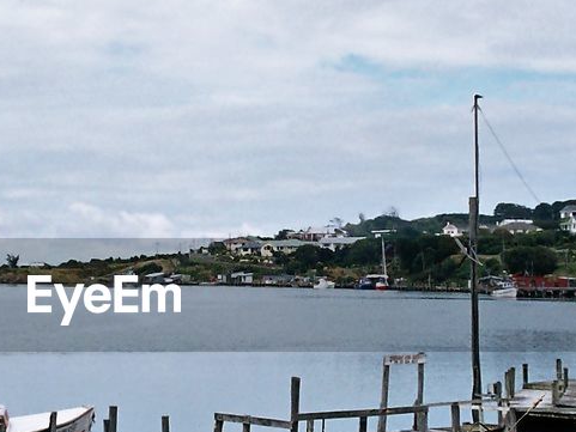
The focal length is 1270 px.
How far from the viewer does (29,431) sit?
30788 mm

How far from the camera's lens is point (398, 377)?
195 ft

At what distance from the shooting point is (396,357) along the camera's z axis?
126 feet

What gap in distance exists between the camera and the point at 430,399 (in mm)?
49339

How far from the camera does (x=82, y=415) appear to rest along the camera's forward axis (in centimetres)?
3231

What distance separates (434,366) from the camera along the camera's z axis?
67089 mm

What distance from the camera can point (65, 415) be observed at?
32.2m
